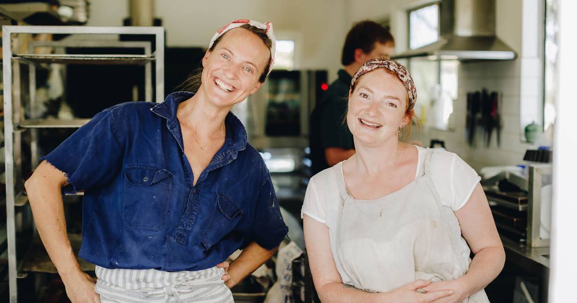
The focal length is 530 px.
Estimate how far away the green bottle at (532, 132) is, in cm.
345.1
